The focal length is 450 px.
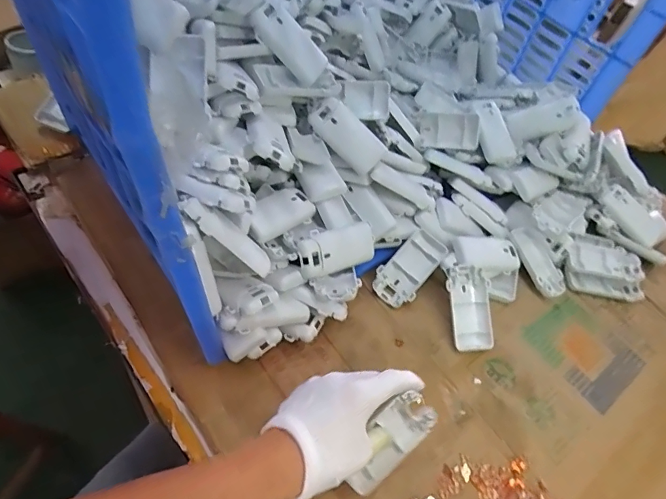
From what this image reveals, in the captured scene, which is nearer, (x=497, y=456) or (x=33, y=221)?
(x=497, y=456)

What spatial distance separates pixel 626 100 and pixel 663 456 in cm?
156.2

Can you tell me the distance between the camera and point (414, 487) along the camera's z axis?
1.370ft

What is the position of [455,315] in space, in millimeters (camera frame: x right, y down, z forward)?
(138, 75, 504)

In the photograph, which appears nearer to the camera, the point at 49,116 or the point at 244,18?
the point at 244,18

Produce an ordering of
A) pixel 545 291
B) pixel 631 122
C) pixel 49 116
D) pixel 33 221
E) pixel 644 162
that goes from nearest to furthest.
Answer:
pixel 545 291 < pixel 49 116 < pixel 33 221 < pixel 631 122 < pixel 644 162

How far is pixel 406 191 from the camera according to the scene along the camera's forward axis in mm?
530

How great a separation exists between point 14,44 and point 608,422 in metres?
0.902

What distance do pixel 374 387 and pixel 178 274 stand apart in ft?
0.581

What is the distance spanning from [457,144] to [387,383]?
13.97 inches

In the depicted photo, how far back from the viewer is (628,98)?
1.628m

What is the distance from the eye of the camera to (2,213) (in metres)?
0.986

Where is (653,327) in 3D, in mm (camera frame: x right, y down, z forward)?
(393, 96, 547)

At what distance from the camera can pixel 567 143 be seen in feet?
1.993

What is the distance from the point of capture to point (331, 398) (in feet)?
1.148

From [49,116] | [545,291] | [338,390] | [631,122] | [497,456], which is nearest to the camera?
[338,390]

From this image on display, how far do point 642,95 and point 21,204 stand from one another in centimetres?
198.9

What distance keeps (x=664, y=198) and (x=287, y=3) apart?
631 millimetres

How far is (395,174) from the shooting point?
0.525m

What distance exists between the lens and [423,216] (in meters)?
0.540

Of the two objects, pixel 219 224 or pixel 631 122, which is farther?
pixel 631 122

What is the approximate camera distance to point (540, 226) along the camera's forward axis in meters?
0.568

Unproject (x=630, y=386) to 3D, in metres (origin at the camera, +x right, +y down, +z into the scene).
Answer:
(0.330, 0.153, 0.495)
